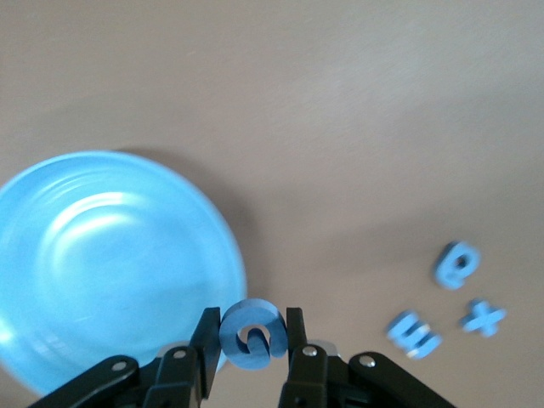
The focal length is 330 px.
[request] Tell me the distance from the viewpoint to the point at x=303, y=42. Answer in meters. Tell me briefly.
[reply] Looks like 0.231 metres.
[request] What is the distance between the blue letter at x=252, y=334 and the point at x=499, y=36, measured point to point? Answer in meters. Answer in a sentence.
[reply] The distance is about 0.257 metres.
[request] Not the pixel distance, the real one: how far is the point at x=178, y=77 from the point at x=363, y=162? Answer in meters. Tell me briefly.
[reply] About 0.148 metres, straight-line.
